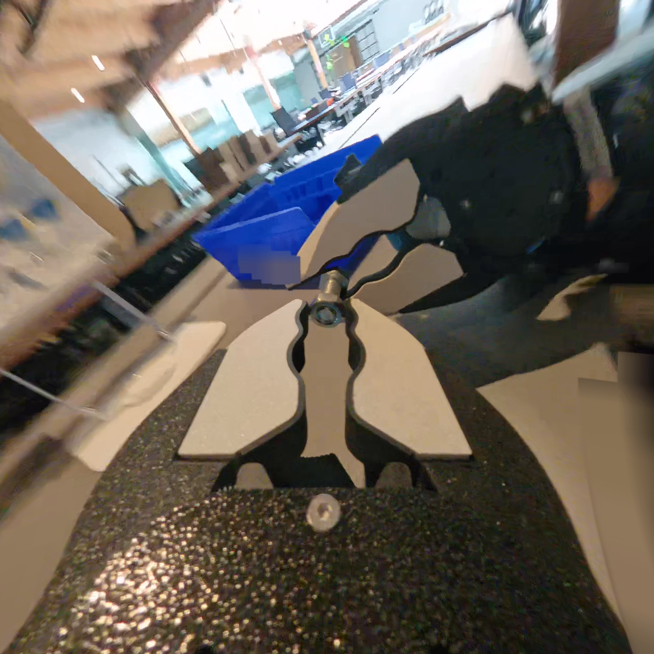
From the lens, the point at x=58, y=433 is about 0.423 m away.
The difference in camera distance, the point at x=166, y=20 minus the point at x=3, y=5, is 2.805 m.
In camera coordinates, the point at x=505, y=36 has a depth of 1.191 m.
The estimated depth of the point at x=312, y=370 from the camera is 0.263 m.
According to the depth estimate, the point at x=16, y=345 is 1.163 m from the camera.
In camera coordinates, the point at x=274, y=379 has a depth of 0.081 m.
